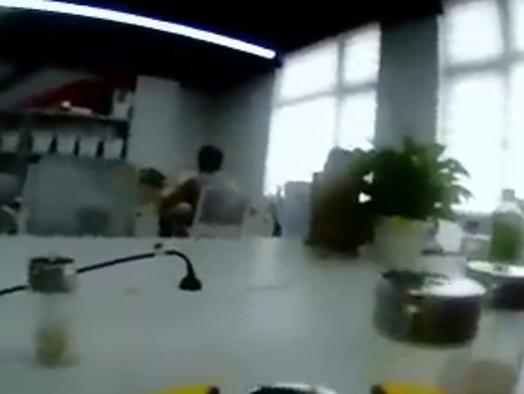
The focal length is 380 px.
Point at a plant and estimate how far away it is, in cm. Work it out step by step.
Location: (410, 180)
Edge pixels: (366, 173), (460, 183)
Size in the image = √((460 − 366)² + (183 − 173)²) = 95 px
Actual size ≈ 27.1 cm
Distance = focal length × actual size / size in the image = 380 × 27.1 / 95 = 108.4 cm
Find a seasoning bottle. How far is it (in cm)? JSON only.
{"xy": [53, 280], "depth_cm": 25.4}
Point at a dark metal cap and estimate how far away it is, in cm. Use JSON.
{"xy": [423, 307], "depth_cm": 15.4}
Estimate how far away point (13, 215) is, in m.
2.101
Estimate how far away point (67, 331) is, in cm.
26.8
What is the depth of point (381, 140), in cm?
319.8
